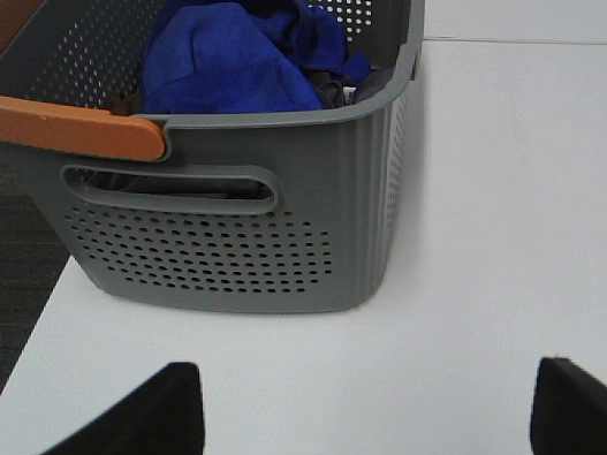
Up or down in the image to point at the orange handle?

up

How much do I need to move up or down, in my own frame, to center the gripper on the royal-blue towel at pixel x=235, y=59? In meters, please. No need to be exact. Digits only. Positive means up.

0.05

Camera view: the royal-blue towel left or right of the gripper?

left

Distance, please: fingertips to the grey perforated basket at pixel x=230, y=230. In meters, please. No need to be exact. Digits only.

0.24

